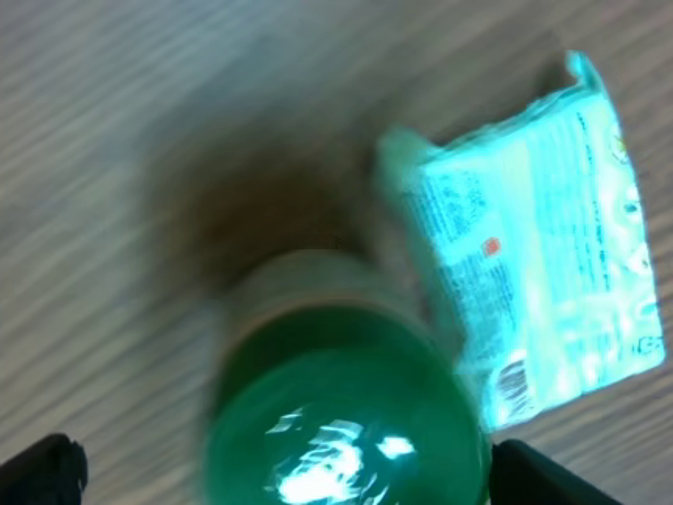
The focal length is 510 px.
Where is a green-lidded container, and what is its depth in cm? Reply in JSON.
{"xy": [345, 477], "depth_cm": 9.7}
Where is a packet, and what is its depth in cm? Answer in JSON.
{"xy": [514, 200], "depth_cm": 15.1}
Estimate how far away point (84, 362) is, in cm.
18.8
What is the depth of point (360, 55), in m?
0.163
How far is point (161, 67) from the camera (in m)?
0.161
